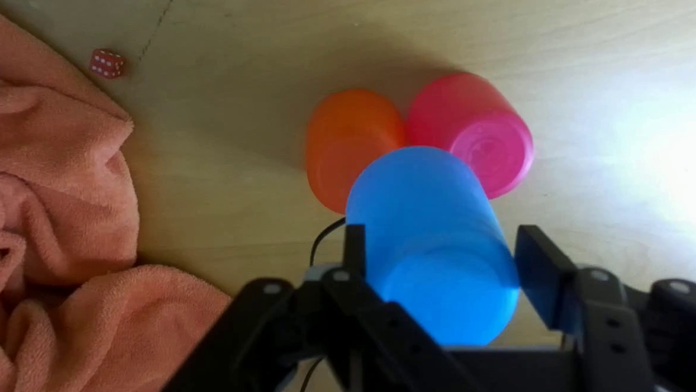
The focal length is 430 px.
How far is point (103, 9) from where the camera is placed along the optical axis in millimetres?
299

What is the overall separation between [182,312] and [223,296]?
34 mm

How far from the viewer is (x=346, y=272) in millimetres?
124

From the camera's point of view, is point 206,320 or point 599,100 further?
point 206,320

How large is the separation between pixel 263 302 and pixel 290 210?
0.247 m

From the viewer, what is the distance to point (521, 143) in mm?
242

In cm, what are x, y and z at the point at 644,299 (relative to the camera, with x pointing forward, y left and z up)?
(11.7, -8.1, -2.9)

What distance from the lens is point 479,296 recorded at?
0.152 meters

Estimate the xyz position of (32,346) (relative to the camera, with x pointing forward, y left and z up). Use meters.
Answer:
(0.290, 0.208, -0.099)

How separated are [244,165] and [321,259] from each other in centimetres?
10.2

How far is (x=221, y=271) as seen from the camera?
0.376 m

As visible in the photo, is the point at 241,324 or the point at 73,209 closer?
the point at 241,324

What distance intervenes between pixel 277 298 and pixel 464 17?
25.7 cm

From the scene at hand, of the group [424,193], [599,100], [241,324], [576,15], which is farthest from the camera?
[599,100]

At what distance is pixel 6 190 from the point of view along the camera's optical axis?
0.307 meters

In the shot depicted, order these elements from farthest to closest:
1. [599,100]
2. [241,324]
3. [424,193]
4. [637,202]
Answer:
[637,202]
[599,100]
[424,193]
[241,324]

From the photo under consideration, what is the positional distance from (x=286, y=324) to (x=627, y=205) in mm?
338

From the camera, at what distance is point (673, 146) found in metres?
0.327

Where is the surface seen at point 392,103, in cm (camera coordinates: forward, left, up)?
(31.7, -3.2, 6.8)

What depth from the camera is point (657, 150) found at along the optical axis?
32.9 cm

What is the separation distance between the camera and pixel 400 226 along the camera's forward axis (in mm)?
159

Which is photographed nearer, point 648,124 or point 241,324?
point 241,324

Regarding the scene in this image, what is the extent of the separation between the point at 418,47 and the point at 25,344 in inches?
13.10
